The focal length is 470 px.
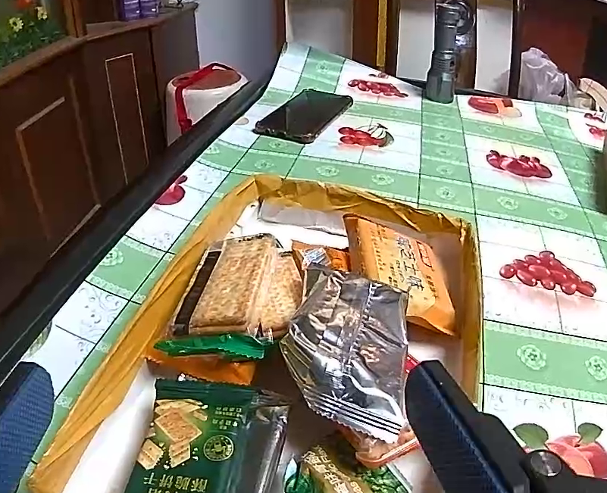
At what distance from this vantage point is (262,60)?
1.76 metres

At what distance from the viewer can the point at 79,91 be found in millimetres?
1258

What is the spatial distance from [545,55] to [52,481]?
6.147 ft

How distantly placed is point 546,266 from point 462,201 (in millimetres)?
115

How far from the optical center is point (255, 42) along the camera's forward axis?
1.72 metres

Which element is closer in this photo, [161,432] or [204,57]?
[161,432]

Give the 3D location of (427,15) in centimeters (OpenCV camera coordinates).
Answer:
(47.7, -82.2, 151.0)

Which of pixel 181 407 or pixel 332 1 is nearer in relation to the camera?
pixel 181 407

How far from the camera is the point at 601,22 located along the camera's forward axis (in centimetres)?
137.3

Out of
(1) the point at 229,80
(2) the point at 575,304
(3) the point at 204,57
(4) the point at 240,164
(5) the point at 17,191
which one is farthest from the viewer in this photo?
(3) the point at 204,57

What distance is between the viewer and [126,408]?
0.24 m

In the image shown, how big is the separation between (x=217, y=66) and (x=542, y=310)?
57.15 inches

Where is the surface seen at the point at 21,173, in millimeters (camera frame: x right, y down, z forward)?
(-736, -193, 1060)

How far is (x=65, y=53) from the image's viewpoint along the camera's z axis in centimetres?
114.4

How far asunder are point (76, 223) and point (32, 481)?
4.388ft

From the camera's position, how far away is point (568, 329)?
1.030 feet

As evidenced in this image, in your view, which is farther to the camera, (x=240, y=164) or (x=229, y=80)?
(x=229, y=80)

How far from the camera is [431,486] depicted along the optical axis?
0.22 metres

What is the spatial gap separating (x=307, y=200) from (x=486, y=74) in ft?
5.11

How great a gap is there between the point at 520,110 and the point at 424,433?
28.05 inches

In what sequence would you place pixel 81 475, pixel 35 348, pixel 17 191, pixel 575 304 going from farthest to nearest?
pixel 17 191
pixel 575 304
pixel 35 348
pixel 81 475

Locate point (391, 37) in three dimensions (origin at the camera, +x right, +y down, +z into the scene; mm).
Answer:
(254, -560, 1167)

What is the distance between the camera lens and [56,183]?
4.018ft
